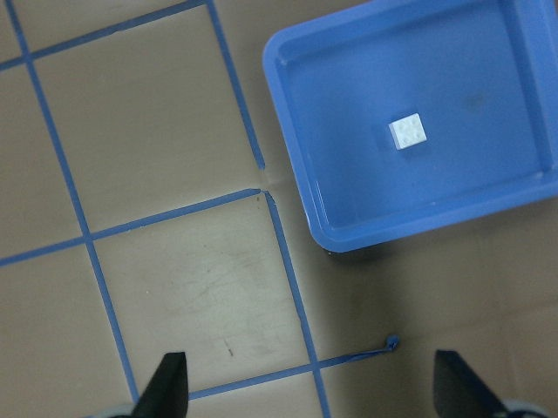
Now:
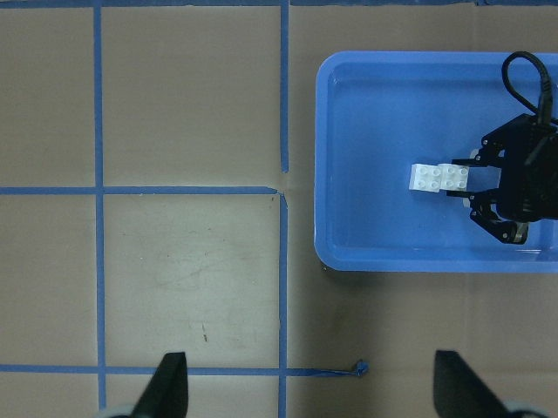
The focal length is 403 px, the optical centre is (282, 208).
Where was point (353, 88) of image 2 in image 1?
[306, 64]
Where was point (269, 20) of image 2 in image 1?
[199, 21]
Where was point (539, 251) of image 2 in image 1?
[542, 173]
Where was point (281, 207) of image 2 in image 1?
[269, 205]
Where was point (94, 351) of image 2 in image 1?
[129, 393]
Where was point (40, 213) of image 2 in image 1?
[39, 276]
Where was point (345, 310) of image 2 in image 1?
[361, 289]
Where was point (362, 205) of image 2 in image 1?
[348, 179]
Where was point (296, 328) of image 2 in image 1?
[318, 320]
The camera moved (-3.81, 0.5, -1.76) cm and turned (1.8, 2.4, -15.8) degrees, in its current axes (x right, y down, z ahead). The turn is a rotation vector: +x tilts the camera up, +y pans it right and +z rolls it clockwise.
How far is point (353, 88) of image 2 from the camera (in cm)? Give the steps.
In image 1: (306, 64)
Lens distortion: small
With the camera's turn undone = (306, 64) rotated by (-1.8, -2.4, 15.8) degrees = (325, 88)
Shift in x = 325 - 353 = -28 px
Pixels from centre = 325 - 282 = 43 px
Depth = (focal length * move right - pixels from centre * move ahead) / shift = (403 * (-3.81) - 43 * (-1.76)) / (-28) = (-1535.43 - (-75.68)) / (-28) = -1459.75 / (-28) = 52.1 cm
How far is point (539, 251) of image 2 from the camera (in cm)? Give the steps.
In image 1: (542, 173)
Lens distortion: small
With the camera's turn undone = (542, 173) rotated by (-1.8, -2.4, 15.8) degrees = (517, 254)
Shift in x = 517 - 539 = -22 px
Pixels from centre = 517 - 282 = 235 px
Depth = (focal length * move right - pixels from centre * move ahead) / shift = (403 * (-3.81) - 235 * (-1.76)) / (-22) = (-1535.43 - (-413.6)) / (-22) = -1121.83 / (-22) = 51.0 cm
